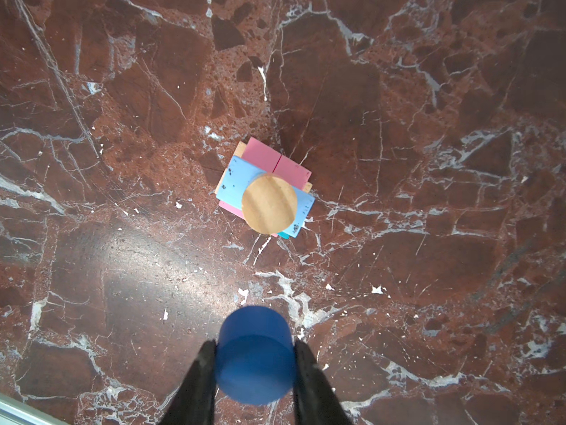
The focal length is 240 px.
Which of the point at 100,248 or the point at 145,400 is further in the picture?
the point at 145,400

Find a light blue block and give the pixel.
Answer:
(236, 179)

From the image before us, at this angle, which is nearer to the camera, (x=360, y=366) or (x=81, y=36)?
(x=81, y=36)

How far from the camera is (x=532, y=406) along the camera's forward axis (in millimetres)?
314

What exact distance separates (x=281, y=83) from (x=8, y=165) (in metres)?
0.270

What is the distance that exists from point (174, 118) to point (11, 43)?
6.00 inches

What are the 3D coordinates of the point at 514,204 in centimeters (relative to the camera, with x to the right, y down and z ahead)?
(21.9, -0.7, 26.5)

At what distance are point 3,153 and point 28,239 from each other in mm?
81

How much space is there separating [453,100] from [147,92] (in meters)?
0.275

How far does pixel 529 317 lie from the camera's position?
0.291 m

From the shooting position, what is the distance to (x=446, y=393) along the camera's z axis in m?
0.299

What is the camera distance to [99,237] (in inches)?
8.73

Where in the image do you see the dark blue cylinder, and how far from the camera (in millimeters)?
[254,365], 81 millimeters

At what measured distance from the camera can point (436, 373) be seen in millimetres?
292

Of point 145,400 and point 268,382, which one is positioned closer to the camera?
point 268,382

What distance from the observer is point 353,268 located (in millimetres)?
258

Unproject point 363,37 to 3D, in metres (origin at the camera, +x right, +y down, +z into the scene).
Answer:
(0.067, -0.141, 0.220)

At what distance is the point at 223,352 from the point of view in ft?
0.267

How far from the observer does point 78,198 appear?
213 mm

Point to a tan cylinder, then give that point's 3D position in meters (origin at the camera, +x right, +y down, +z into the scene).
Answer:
(268, 204), at (-0.009, -0.004, 0.129)
